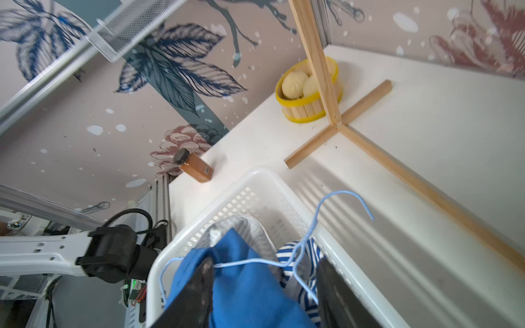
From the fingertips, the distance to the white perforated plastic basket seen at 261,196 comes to 24.0 centimeters.
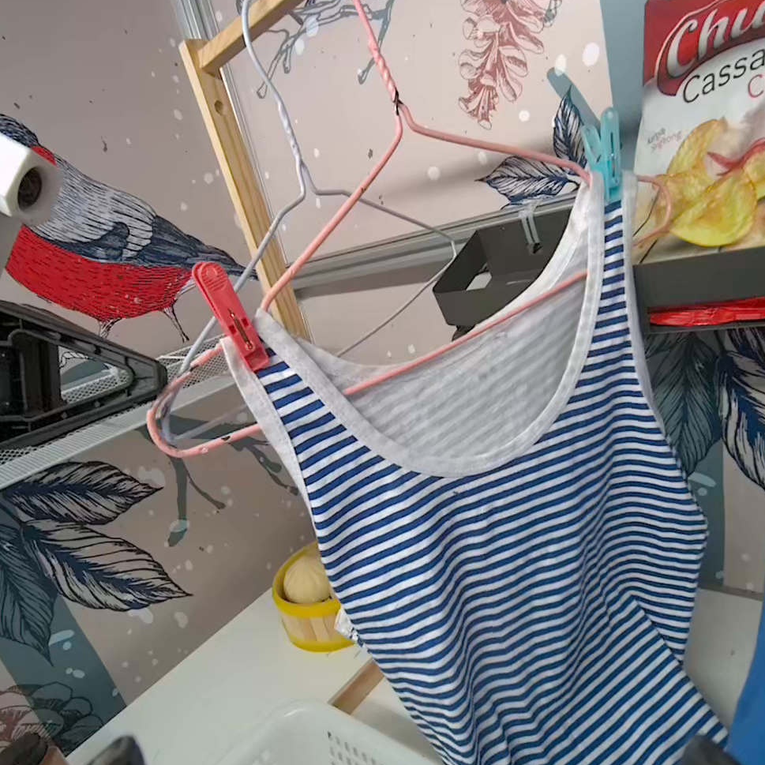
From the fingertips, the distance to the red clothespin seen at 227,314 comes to 26.0 centimeters.
